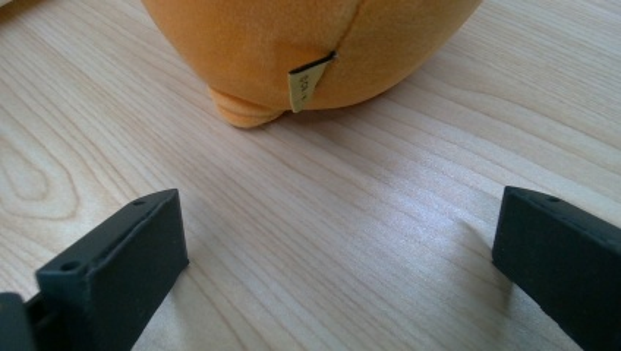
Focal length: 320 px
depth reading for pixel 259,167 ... 109 mm
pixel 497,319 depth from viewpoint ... 88 mm
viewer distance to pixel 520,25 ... 142 mm
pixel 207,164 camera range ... 110 mm
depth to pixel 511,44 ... 136 mm
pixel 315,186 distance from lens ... 106 mm
